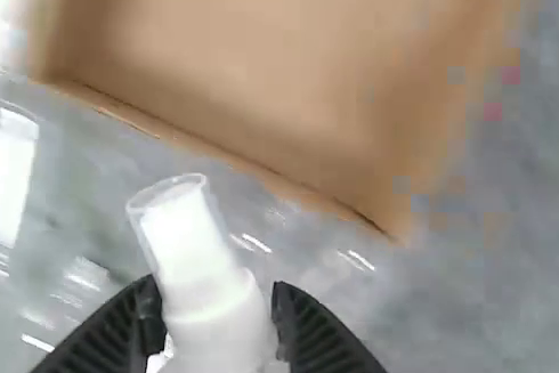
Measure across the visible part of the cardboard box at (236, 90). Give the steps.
Physical span: about 19.0 cm
Edges: (58, 90), (480, 90)
Span in pixels = 480 - 58 = 422 px
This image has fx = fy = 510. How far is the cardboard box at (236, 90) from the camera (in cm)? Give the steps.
Distance = focal length * physical span / span in pixels = 510 * 19.0 / 422 = 23.0 cm
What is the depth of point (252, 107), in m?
0.240
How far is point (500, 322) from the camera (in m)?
0.264
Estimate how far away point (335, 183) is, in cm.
24.9
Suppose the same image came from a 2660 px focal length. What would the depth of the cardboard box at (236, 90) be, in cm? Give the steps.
Distance = focal length * physical span / span in pixels = 2660 * 19.0 / 422 = 119.8 cm
